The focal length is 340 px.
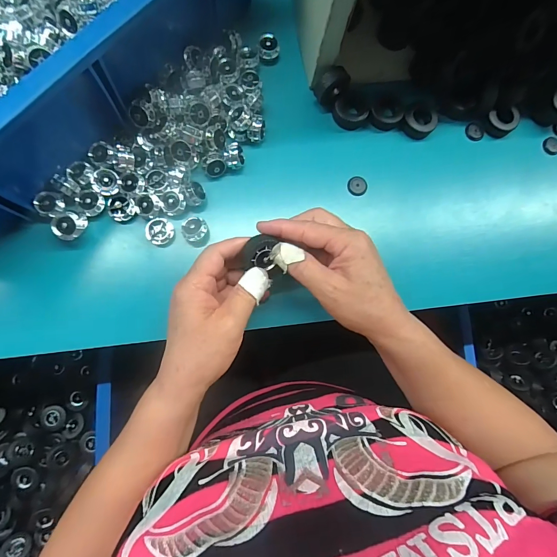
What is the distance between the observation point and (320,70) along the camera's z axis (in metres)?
0.348

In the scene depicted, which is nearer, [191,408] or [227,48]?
[191,408]

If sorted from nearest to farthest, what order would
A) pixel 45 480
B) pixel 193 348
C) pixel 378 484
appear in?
pixel 378 484, pixel 193 348, pixel 45 480

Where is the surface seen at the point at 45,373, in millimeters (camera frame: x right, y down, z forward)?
(-349, 142, 503)

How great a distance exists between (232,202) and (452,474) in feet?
0.977

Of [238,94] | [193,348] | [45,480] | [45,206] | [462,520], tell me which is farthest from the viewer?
[45,480]

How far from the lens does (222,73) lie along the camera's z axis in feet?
1.170

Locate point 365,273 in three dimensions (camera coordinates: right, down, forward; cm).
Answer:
(6.7, -0.4, 25.7)

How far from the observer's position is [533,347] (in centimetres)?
59.6

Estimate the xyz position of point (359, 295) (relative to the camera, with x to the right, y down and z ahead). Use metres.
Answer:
(0.062, 0.013, 0.258)

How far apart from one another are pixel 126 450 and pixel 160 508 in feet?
0.201

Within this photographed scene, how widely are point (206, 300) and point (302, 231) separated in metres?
0.095

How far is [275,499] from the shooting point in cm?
20.4

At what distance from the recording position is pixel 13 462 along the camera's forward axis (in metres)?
0.467

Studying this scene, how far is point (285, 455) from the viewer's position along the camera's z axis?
9.54 inches

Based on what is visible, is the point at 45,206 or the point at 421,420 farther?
the point at 45,206

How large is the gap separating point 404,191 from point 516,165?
0.150 meters

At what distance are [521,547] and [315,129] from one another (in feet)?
1.217

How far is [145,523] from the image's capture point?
0.698 ft

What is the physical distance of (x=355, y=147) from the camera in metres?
0.367

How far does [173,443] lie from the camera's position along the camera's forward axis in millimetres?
267

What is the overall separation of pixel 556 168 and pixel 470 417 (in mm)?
337
